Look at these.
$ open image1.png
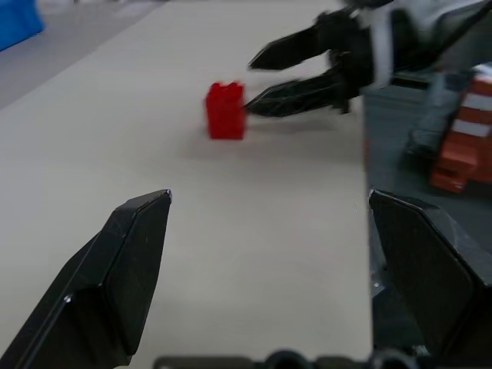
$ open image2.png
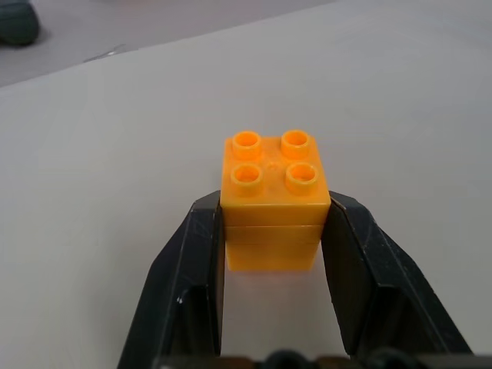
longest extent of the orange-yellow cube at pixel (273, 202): 4.5 cm
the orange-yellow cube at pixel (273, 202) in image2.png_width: 2.9 cm
